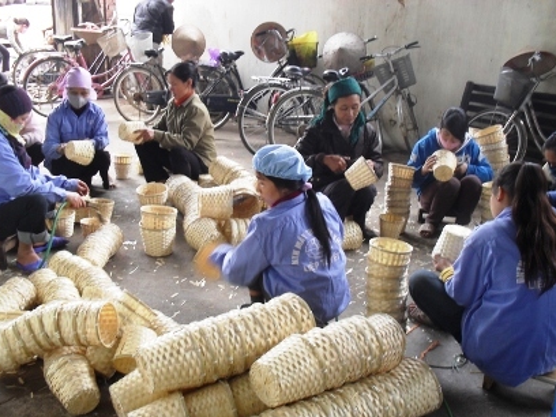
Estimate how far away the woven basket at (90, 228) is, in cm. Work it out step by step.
Endpoints: (82, 234), (101, 223)
Actual size: about 13.3 cm
Size in pixels = sqrt((101 - 82)^2 + (234 - 223)^2) = 22 px
Focal length: about 620 px
Depth = focal length * actual size / size in pixels = 620 * 13.3 / 22 = 374.8 cm
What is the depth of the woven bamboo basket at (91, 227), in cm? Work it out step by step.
Endpoints: (82, 234), (101, 223)
Actual size: about 13.3 cm
Size in pixels = sqrt((101 - 82)^2 + (234 - 223)^2) = 22 px
Depth = focal length * actual size / size in pixels = 620 * 13.3 / 22 = 374.8 cm
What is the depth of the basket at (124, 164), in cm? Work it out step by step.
Endpoints: (123, 152), (123, 179)
Actual size: about 21.8 cm
Size in pixels = 179 - 152 = 27 px
Depth = focal length * actual size / size in pixels = 620 * 21.8 / 27 = 500.6 cm
